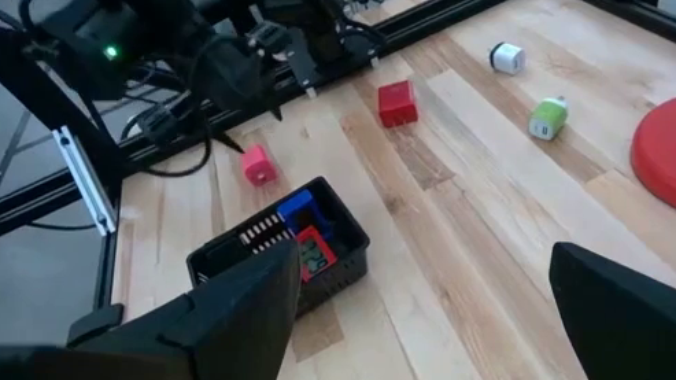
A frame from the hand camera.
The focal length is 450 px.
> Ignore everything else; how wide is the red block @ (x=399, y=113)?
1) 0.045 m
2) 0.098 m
1) 0.045 m
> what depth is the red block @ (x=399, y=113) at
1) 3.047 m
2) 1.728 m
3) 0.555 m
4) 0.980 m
3) 0.555 m
